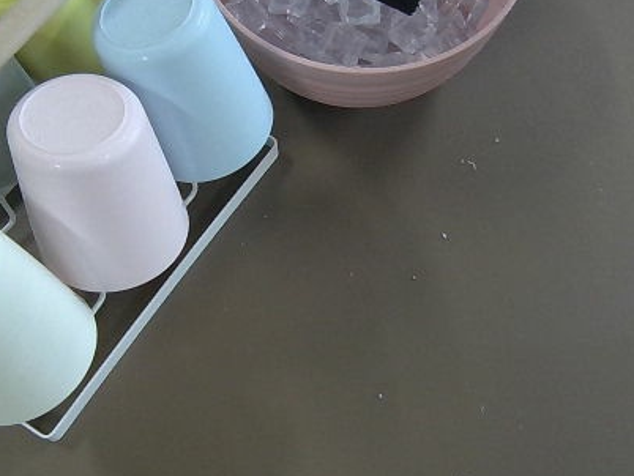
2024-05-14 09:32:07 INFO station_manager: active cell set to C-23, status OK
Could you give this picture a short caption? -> Pastel cups beside a bowl of ice
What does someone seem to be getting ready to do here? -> Serve iced drinks
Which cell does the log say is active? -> The log says the active cell is C-23.
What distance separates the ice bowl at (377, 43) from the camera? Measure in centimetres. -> 46.5 centimeters.
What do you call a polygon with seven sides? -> A heptagon
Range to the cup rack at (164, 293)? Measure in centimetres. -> 44.8 centimeters.
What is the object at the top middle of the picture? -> A pink bowl of ice
